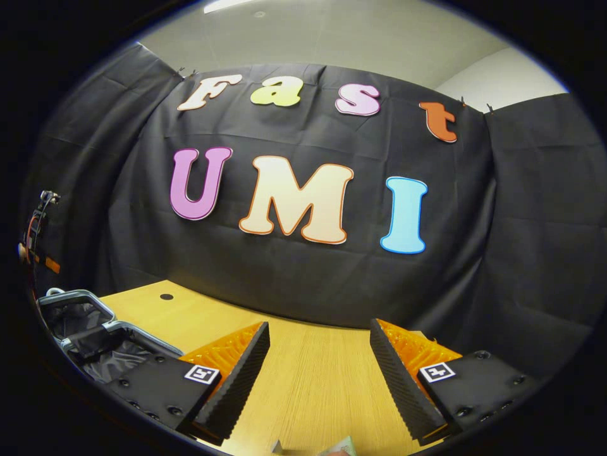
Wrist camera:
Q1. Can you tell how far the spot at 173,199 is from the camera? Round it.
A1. 0.69 m.

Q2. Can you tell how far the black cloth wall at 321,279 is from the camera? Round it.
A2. 0.65 m.

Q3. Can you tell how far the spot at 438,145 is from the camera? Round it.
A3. 0.66 m.

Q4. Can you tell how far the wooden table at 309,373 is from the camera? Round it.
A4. 0.38 m.

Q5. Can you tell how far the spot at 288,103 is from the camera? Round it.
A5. 0.71 m.

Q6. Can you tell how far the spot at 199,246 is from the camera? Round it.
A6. 0.68 m.

